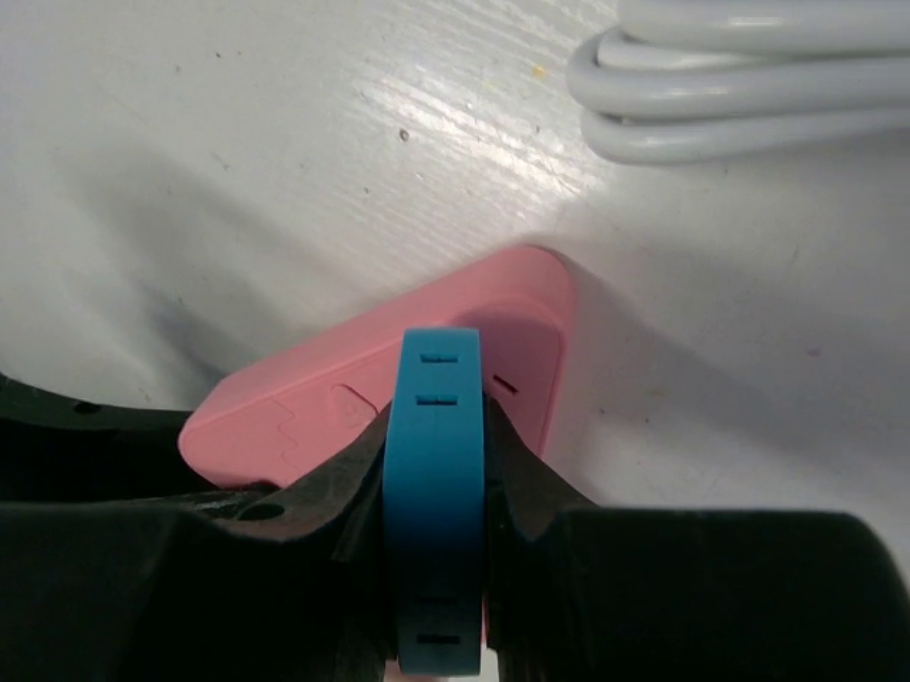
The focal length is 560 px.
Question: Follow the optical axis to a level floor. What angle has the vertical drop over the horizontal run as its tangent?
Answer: 50°

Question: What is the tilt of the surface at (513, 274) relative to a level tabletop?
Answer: 81°

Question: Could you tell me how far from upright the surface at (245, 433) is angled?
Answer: 77°

